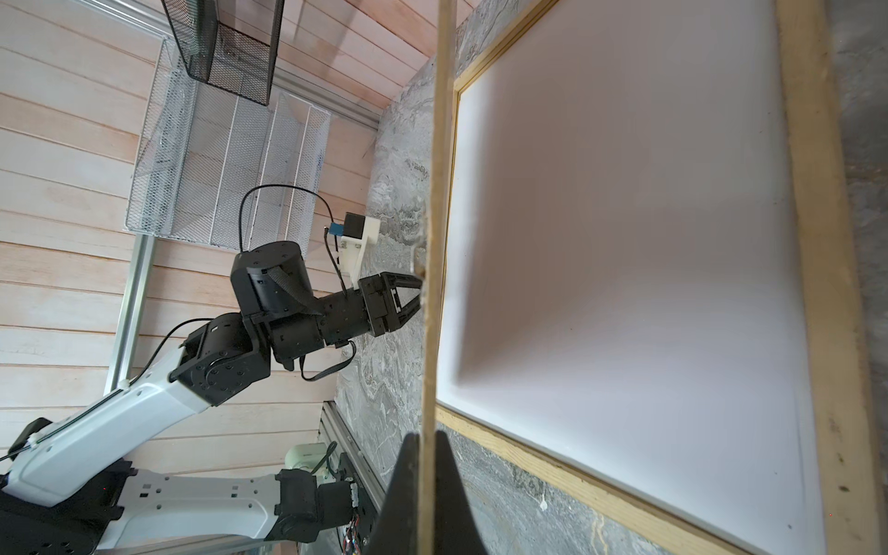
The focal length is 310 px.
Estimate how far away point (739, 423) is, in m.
0.165
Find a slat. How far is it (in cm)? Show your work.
Pixel: (69, 89)
Edges: (63, 111), (75, 74)
Apparent size = sqrt((75 - 63)**2 + (111 - 74)**2) = 39 px
Real size ~ 6.9 cm
Distance = focal length * real size / apparent size = 310 * 6.9 / 39 = 54.8 cm
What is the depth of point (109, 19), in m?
0.601
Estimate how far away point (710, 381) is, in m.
0.177
